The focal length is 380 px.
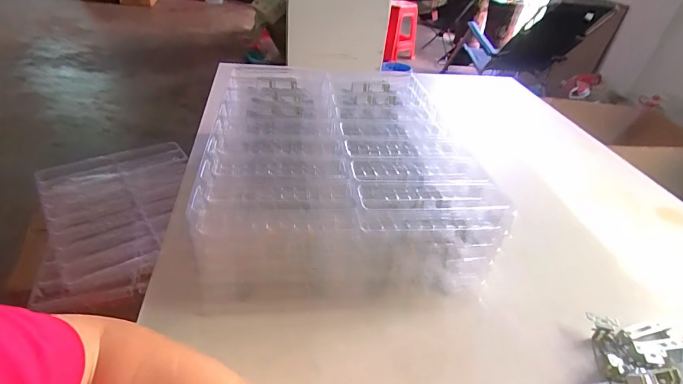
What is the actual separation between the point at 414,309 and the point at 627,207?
48.4 centimetres

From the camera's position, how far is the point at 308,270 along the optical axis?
0.417m

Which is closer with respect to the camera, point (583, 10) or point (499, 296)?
point (499, 296)

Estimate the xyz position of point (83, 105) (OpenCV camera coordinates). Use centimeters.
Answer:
(-161.6, -54.4, 239.1)

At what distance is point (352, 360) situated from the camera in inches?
15.66

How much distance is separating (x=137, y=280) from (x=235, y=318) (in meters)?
0.426

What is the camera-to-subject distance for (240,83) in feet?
2.221

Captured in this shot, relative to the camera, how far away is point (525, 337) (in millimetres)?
449

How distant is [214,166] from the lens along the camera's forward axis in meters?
0.462

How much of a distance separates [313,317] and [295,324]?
23 millimetres

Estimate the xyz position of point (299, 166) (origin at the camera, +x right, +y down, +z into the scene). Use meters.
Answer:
(-0.055, -0.033, 0.497)

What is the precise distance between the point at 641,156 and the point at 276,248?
189.9 centimetres

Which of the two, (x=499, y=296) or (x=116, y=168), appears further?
(x=116, y=168)

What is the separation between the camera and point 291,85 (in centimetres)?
66.6

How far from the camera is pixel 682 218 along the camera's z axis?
0.674 metres

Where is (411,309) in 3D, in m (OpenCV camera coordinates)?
(0.084, 0.142, 0.459)

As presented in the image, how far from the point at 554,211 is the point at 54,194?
108.1 centimetres

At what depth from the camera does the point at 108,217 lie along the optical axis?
872mm

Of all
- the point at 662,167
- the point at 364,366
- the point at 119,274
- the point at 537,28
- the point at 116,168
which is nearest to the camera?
the point at 364,366

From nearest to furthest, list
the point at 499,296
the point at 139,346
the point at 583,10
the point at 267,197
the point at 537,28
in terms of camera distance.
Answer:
1. the point at 139,346
2. the point at 267,197
3. the point at 499,296
4. the point at 583,10
5. the point at 537,28

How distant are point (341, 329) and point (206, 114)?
520mm

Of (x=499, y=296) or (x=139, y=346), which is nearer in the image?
(x=139, y=346)

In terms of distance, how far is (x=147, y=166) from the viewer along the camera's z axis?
3.353 ft
